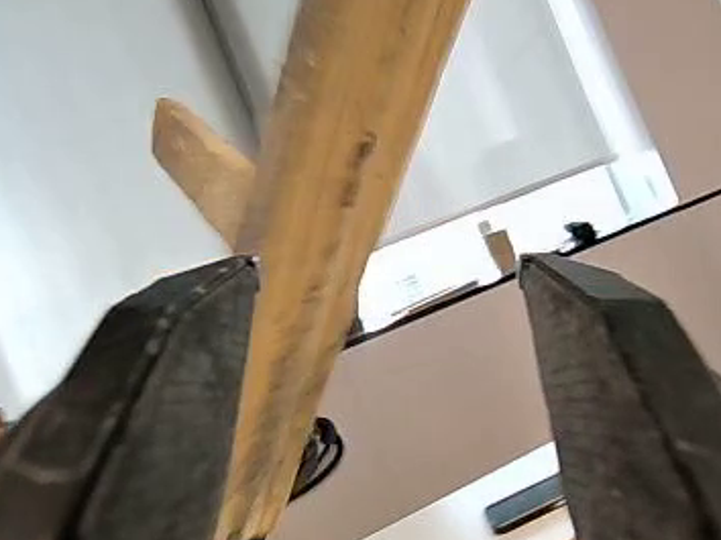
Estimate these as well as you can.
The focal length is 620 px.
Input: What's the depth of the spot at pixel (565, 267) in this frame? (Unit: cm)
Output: ~8.9 centimetres
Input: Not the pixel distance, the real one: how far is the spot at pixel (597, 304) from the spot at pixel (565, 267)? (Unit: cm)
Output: ~1.8 centimetres
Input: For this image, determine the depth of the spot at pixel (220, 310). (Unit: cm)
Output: ~8.4 centimetres
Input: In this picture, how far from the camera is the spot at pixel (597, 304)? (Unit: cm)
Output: ~7.1 centimetres
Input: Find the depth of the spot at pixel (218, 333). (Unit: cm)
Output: ~8.4 centimetres
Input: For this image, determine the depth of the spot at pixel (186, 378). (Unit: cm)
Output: ~7.3 centimetres
